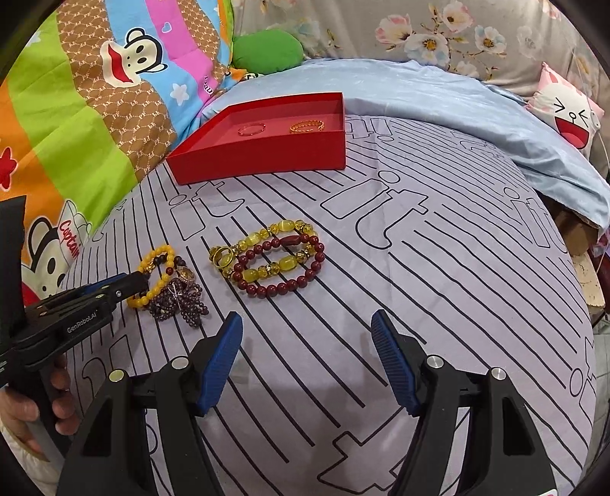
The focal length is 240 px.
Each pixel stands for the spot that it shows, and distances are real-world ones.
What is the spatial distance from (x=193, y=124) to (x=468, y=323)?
63.8 centimetres

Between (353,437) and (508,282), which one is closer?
(353,437)

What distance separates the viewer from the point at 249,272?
176 mm

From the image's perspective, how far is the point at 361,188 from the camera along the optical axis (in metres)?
0.237

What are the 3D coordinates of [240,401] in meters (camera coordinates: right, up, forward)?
(-0.041, -0.090, 0.123)

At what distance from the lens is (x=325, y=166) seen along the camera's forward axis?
0.862 ft

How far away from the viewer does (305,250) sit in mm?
187

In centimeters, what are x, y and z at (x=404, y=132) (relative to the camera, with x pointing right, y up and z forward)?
(16.3, 20.5, 32.9)

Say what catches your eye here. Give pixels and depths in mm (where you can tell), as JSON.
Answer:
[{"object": "cartoon monkey quilt", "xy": [95, 115]}, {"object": "red box", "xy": [266, 152], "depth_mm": 253}, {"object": "amber beads", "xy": [263, 239], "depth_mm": 206}, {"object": "yellow bead bracelet", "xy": [154, 291]}, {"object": "purple beads", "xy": [179, 305], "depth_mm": 162}]

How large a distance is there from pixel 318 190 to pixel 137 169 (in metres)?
0.365

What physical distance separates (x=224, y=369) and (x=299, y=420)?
62 mm

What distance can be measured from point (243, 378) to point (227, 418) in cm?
3.0

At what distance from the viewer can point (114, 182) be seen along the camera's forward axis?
0.304m

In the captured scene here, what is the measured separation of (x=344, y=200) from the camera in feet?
0.742

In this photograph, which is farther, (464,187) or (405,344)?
(464,187)

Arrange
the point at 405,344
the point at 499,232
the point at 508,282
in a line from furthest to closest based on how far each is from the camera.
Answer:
the point at 499,232 > the point at 508,282 > the point at 405,344

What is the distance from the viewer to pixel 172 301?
165 mm

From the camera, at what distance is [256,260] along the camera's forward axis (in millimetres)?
193
